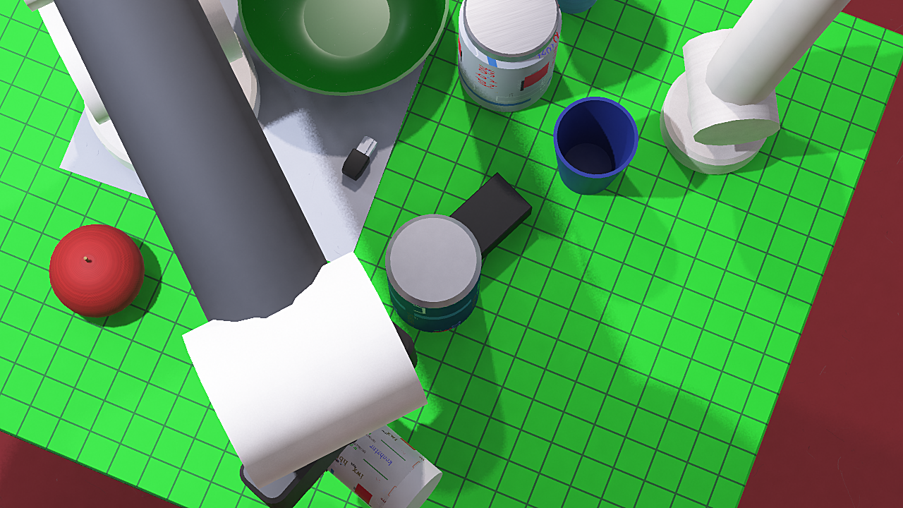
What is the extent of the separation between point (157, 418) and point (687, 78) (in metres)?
0.506

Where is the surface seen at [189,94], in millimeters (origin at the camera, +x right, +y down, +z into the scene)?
(-164, -99, 1042)

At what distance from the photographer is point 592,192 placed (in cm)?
138.5

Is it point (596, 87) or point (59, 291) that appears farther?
point (596, 87)

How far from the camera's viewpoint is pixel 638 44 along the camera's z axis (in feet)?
4.695

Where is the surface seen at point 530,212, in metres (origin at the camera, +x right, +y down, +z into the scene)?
(0.065, -0.035, 1.383)

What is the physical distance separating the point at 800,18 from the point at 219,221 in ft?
1.341

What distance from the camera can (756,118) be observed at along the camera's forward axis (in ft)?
4.204

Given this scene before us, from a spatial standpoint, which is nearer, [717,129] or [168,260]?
[717,129]

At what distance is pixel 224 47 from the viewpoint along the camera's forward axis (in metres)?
1.224

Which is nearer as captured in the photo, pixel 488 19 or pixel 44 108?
pixel 488 19

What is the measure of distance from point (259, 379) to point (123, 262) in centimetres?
35.6

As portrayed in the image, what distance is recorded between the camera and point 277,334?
3.326ft

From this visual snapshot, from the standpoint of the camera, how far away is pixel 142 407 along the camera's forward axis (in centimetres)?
135.8

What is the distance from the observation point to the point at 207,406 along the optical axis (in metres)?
1.359

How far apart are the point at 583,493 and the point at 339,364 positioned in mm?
397

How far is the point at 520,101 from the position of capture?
54.72 inches
